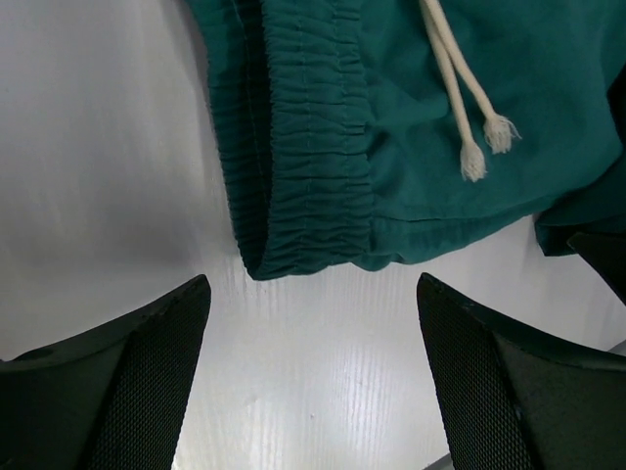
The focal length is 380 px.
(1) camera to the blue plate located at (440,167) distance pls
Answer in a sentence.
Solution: This image doesn't seem to have a blue plate in it.
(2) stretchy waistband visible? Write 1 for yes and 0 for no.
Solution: 1
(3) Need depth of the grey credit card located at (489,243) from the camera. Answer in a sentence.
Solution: I can't see the grey credit card here.
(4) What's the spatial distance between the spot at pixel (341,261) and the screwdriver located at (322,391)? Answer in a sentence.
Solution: No screwdriver in view, so I can't say.
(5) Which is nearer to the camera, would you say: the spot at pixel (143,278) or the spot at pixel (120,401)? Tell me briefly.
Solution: The spot at pixel (120,401), by the look of it.
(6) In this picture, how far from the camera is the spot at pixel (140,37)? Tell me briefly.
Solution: Somewhere near 4.9 inches.
